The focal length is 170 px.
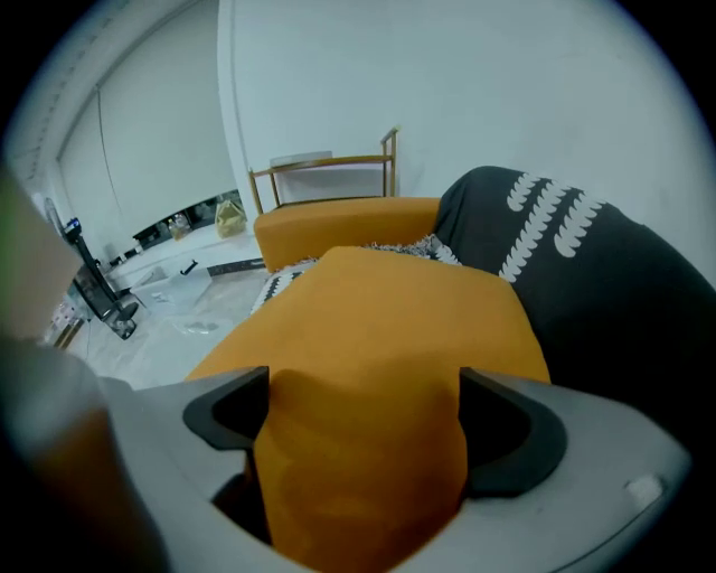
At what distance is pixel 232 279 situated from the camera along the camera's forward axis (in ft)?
3.88

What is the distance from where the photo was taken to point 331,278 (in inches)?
9.22

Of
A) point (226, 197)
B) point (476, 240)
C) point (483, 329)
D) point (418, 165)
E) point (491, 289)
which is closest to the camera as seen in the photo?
point (483, 329)

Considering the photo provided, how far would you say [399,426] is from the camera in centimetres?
9.3

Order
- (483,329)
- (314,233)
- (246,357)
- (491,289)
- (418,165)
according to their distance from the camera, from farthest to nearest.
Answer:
1. (418,165)
2. (314,233)
3. (491,289)
4. (483,329)
5. (246,357)

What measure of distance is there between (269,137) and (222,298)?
3.533ft

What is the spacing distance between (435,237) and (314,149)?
34.23 inches

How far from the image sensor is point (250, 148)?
749 millimetres

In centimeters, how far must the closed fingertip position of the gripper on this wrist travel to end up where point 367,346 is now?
4.2

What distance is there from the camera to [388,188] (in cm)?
92.2

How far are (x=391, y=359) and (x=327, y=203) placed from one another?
44.0 centimetres

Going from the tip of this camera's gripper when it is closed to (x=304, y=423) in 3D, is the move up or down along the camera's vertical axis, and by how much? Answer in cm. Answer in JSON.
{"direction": "down", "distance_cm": 4.1}

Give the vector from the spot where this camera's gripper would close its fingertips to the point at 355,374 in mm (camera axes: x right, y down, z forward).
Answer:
(6, 17, 17)

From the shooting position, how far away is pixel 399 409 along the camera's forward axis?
0.10 metres

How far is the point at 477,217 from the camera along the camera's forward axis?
1.101 ft

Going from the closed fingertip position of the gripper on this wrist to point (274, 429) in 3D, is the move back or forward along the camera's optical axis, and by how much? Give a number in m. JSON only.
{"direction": "back", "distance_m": 0.019}

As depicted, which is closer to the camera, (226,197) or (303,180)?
(303,180)

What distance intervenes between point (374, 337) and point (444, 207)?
0.43m

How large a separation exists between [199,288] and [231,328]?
1.04 metres

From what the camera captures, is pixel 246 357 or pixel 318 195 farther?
pixel 318 195

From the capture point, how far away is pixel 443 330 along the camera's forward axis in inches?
6.26

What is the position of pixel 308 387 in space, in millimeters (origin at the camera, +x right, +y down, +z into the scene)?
(-36, 77, 113)

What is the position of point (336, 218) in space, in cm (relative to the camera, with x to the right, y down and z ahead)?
(-5.3, -17.2, 42.6)

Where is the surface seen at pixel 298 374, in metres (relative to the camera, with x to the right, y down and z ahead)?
(-0.046, 0.071, 0.122)

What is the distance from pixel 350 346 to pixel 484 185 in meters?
0.46

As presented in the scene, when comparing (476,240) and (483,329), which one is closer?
(483,329)

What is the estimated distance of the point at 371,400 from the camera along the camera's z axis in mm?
107
